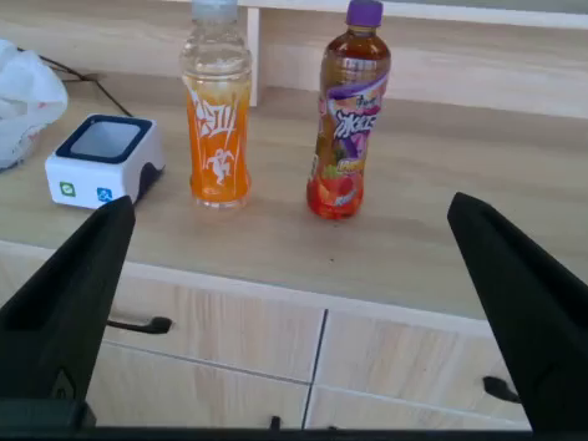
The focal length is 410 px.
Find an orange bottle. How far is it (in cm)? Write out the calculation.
Position in the image: (216, 112)
Edges: (187, 104), (249, 104)
Size in pixels = 249 - 187 = 62 px
Real size ~ 6.0 cm
Distance = focal length * real size / size in pixels = 410 * 6.0 / 62 = 39.7 cm
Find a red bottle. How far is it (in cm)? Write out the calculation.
Position in the image: (348, 118)
Edges: (320, 106), (378, 113)
Size in pixels = sqrt((378 - 320)**2 + (113 - 106)**2) = 58 px
Real size ~ 5.4 cm
Distance = focal length * real size / size in pixels = 410 * 5.4 / 58 = 38.2 cm
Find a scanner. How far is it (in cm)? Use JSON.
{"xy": [104, 157], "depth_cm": 44.1}
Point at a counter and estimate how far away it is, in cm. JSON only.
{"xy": [416, 239], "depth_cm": 43.9}
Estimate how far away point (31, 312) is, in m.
0.081
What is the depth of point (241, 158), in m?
0.431
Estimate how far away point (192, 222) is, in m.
0.455
